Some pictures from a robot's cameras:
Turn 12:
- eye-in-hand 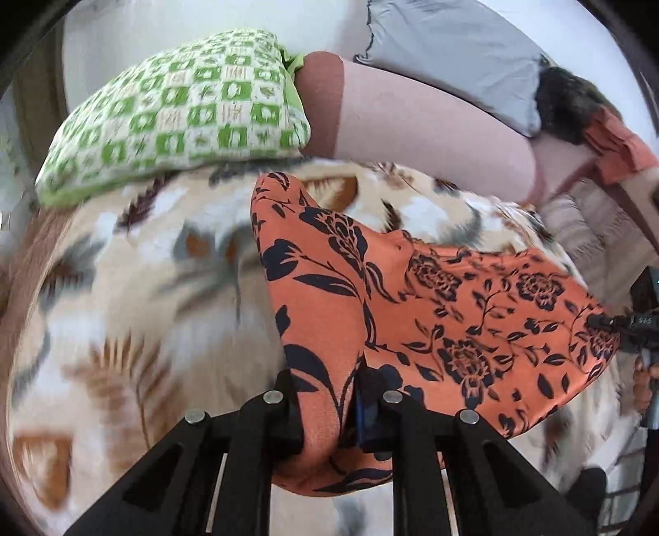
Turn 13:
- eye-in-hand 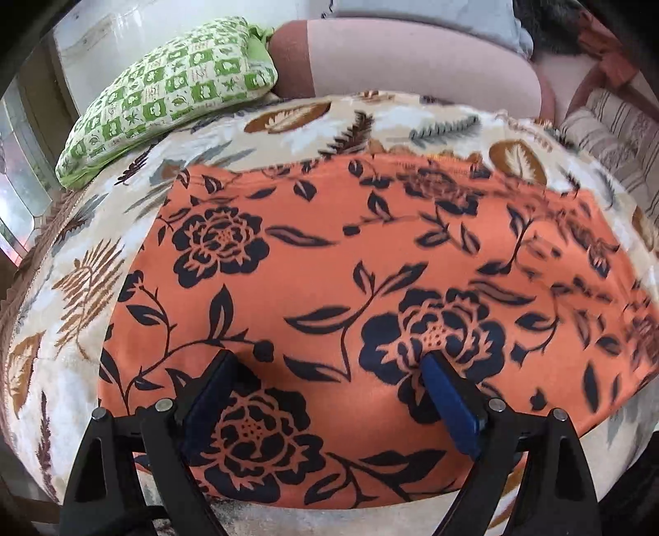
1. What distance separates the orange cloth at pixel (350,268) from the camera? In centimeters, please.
14.1 cm
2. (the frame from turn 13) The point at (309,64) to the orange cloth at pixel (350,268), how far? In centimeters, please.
51.8 cm
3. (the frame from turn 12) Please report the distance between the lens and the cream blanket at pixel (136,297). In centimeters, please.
22.3 cm
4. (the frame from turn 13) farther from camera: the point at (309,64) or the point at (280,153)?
the point at (309,64)
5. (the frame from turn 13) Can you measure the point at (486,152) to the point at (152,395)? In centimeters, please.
43.4 cm
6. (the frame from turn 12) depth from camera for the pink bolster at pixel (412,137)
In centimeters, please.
47.0 cm
